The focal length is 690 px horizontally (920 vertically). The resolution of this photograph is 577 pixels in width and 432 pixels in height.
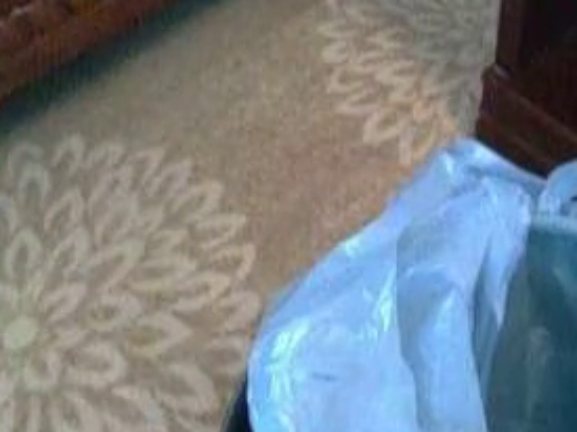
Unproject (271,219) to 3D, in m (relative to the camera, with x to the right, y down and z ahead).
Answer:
(-0.015, 0.004, 0.700)

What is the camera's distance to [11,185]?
75.8cm

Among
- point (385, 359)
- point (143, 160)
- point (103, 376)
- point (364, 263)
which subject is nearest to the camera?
point (385, 359)

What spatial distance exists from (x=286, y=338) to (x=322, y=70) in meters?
0.616

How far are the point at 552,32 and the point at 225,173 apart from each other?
0.345 metres

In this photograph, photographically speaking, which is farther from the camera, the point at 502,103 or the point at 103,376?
the point at 502,103

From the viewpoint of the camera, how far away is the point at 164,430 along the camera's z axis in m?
0.566

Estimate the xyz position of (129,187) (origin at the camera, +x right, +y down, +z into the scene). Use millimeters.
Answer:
(-165, -20, 743)

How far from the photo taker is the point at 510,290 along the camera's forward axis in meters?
0.299

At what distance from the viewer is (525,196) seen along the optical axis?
30.4cm

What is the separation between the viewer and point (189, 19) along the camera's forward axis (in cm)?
91.7

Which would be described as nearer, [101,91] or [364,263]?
[364,263]

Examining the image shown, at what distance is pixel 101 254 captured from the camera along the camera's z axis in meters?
0.689

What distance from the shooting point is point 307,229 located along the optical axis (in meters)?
0.688

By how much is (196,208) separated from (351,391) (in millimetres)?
503

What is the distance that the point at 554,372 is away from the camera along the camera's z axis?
1.036ft

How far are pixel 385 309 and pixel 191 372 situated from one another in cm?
37.6

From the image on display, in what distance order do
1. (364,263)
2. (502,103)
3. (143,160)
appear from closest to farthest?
(364,263) → (502,103) → (143,160)

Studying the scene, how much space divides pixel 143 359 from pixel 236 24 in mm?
412

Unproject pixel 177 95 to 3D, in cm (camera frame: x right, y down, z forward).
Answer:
(-12.7, -10.4, 83.0)

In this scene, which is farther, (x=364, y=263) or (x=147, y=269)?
(x=147, y=269)

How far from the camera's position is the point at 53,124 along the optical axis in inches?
31.95

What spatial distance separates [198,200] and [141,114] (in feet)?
0.451
